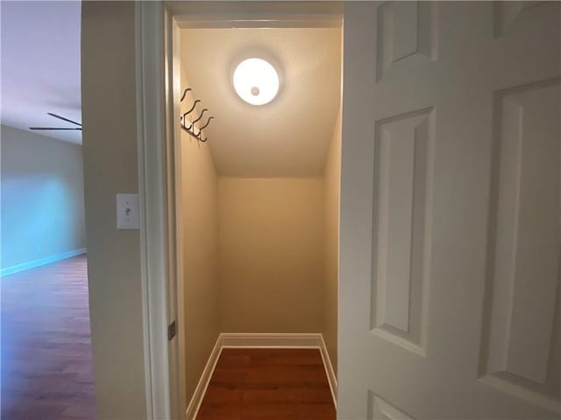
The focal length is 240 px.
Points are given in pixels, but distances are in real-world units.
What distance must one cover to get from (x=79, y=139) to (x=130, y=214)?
17.9 ft

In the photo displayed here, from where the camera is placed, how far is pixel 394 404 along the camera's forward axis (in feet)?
2.01

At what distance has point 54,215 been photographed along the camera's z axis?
15.0 feet

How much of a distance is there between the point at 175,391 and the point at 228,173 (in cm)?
149

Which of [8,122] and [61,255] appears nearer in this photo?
[8,122]

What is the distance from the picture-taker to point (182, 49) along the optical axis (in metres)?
1.22

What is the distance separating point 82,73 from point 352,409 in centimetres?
131

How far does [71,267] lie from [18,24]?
13.7 ft

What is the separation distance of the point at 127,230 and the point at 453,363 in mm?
930

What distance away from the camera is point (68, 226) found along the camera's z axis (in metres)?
4.89

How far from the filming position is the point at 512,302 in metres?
0.47

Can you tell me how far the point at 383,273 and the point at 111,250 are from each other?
2.67ft

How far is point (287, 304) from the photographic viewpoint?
209cm

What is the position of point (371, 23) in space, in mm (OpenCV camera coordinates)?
(236, -488, 618)

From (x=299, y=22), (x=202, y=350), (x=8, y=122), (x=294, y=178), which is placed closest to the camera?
(x=299, y=22)

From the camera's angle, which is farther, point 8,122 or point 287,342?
point 8,122

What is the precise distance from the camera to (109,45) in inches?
28.3

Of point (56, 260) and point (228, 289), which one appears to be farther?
point (56, 260)

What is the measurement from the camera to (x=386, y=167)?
0.60m

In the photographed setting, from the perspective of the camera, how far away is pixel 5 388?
161cm

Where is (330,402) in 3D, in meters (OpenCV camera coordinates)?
(0.33, 1.26, 1.55)

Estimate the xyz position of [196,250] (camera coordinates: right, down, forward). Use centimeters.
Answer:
(-53, 26, 149)

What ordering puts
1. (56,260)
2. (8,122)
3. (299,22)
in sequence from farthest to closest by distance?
(56,260) → (8,122) → (299,22)
